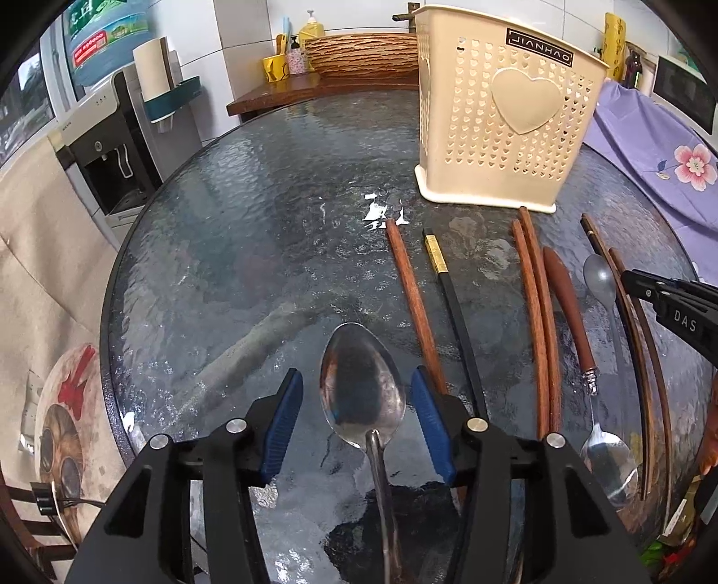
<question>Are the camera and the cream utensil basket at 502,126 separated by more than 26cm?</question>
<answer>No</answer>
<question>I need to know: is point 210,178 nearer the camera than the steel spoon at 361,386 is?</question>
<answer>No</answer>
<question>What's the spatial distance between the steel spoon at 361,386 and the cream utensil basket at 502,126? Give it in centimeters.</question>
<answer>19.0cm</answer>
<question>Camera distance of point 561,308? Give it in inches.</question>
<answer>5.6in</answer>
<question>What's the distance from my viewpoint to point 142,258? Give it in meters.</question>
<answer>0.200m</answer>
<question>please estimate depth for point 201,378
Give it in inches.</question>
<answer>5.3in</answer>
